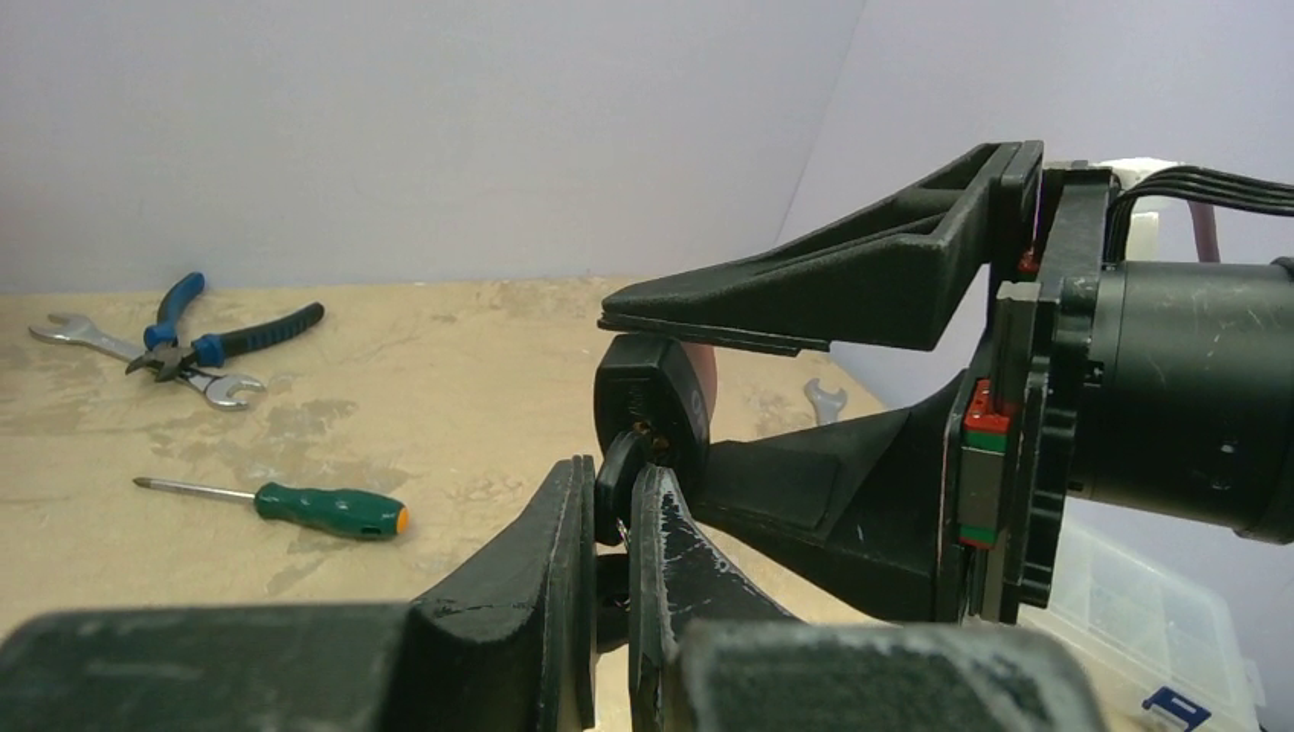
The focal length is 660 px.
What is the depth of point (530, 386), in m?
0.569
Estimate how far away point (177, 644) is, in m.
0.032
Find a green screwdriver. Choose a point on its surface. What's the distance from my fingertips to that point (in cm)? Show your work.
Where the fingertips would meet: pixel (621, 479), depth ≈ 14.8 cm
Green screwdriver: pixel (357, 514), depth ≈ 38.7 cm
Forward = object depth − fingertip depth = 38.7 − 14.8 = 23.9 cm
Right of the fingertips ≈ -17.0 cm
Down from the fingertips ≈ 6.1 cm
Straight-line distance = √(forward² + right² + down²) = √(23.9² + (-17.0)² + 6.1²) = 30.0 cm
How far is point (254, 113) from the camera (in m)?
0.515
